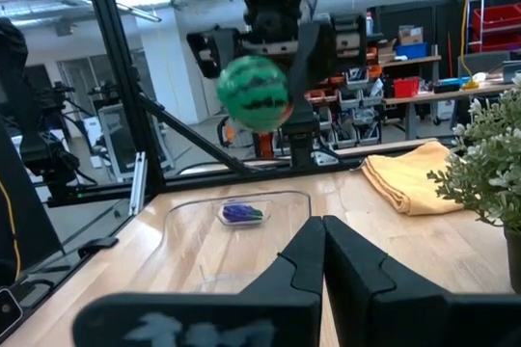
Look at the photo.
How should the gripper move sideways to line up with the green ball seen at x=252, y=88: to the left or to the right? left
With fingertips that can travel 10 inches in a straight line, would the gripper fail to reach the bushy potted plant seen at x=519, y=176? No.
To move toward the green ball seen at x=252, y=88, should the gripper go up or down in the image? up
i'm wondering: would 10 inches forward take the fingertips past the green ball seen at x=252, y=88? Yes.
